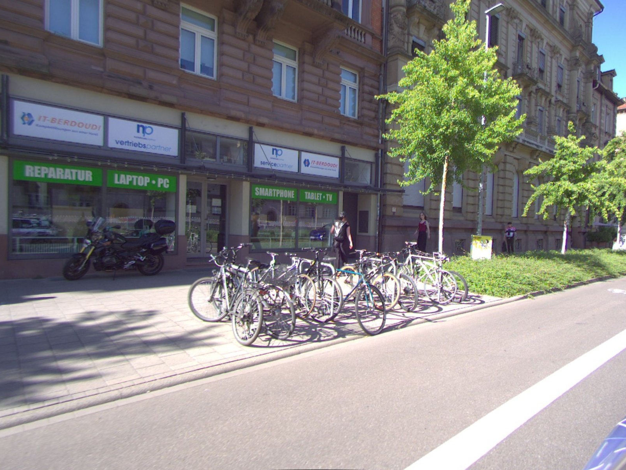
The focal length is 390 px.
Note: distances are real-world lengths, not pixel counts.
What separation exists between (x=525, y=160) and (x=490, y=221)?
5.06m

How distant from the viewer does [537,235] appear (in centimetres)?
2466

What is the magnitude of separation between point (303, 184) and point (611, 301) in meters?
8.81

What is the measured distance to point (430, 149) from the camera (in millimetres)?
11497

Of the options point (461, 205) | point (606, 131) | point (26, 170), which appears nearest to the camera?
point (26, 170)

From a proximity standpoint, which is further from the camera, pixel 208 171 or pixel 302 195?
pixel 302 195

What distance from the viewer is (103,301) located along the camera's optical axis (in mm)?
6594

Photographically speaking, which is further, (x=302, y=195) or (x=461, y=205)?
(x=461, y=205)

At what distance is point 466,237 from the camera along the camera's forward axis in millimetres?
19710

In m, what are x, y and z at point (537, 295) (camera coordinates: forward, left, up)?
(9.15, -5.33, -1.38)

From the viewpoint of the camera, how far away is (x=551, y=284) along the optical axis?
10.2m

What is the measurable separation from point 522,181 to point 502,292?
18128 millimetres

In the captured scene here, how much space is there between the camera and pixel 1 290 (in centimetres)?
701

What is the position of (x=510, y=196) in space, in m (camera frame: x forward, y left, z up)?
(22.31, -11.45, 2.13)

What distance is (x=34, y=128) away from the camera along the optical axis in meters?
8.41

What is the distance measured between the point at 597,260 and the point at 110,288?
52.4 feet

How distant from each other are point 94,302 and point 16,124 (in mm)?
4527

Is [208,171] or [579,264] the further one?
[579,264]

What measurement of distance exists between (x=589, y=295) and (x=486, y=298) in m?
3.24

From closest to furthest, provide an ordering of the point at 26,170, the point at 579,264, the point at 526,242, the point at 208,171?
1. the point at 26,170
2. the point at 208,171
3. the point at 579,264
4. the point at 526,242

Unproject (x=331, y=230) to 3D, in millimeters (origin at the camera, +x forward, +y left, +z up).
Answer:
(10528, -513, 129)

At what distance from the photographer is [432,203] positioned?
58.3ft

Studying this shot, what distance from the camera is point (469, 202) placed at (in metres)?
19.9
